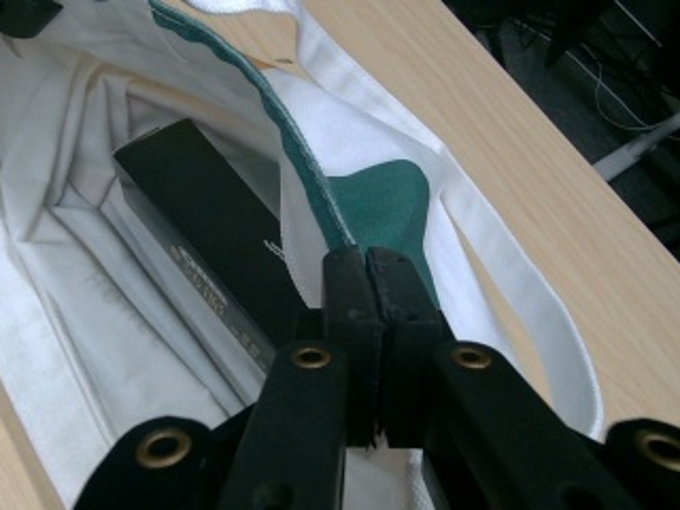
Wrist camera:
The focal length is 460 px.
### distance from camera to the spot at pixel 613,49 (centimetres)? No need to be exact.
184 cm

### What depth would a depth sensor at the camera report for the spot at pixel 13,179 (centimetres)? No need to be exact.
24 cm

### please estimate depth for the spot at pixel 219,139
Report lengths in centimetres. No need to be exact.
27 cm

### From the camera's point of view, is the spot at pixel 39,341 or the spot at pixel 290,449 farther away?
the spot at pixel 39,341

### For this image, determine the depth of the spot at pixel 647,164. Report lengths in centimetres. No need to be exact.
160 cm

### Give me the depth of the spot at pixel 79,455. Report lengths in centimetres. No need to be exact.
21 cm

